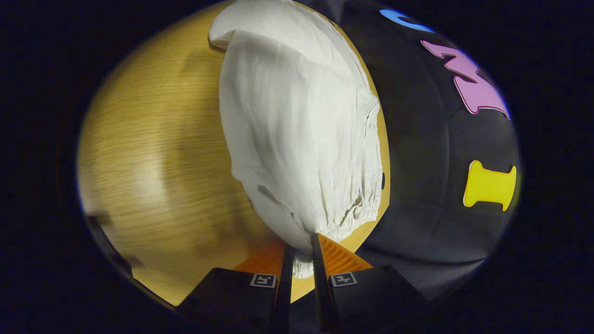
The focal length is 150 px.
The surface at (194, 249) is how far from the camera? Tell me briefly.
The camera sees the surface at (194, 249) at a depth of 7.6 centimetres.
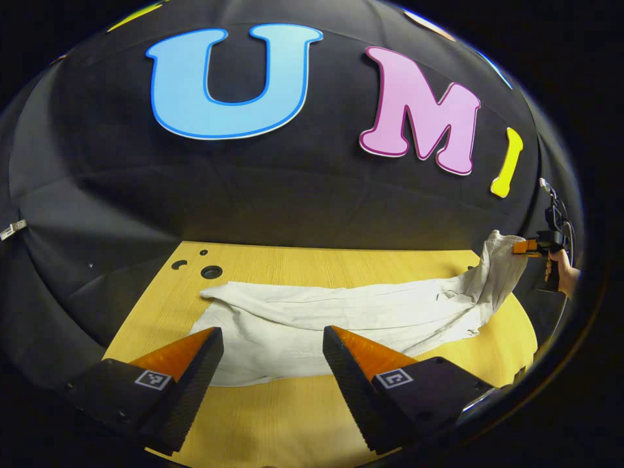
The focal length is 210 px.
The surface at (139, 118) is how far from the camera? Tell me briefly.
The camera sees the surface at (139, 118) at a depth of 24.6 centimetres.
